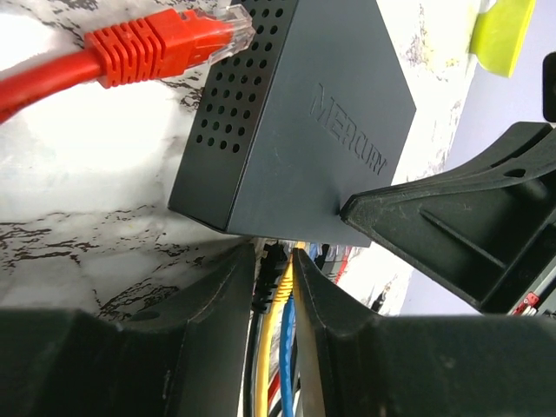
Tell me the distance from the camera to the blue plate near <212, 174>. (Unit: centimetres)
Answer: No blue plate in this image.
Find the marble table and give the pixel.
Answer: <87, 182>
